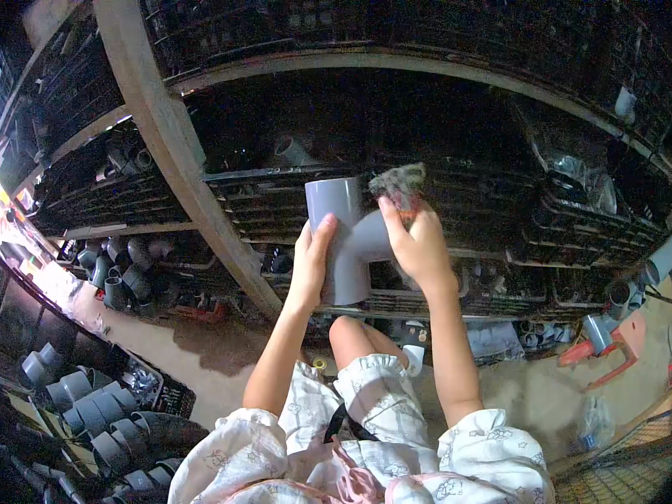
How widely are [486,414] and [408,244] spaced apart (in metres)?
0.222

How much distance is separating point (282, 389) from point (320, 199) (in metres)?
0.256

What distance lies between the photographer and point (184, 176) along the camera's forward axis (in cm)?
43.7

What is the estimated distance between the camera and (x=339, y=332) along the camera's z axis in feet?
1.974

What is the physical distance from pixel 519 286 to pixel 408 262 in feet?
2.145

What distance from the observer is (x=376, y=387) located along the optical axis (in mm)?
458

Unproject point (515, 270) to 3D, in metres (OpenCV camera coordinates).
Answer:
(0.556, 0.058, 0.659)

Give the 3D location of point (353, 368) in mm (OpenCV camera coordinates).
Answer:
(36, 245, 505)

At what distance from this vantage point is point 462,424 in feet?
0.747

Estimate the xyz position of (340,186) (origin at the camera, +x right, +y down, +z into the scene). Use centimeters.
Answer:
(0.5, -7.4, 28.7)

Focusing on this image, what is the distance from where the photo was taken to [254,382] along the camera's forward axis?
29.8 cm

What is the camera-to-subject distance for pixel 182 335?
112.4 centimetres

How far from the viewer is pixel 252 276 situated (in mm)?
722

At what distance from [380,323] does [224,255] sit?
602 millimetres

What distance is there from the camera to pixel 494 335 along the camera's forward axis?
2.615ft

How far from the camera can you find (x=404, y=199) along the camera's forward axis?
256mm
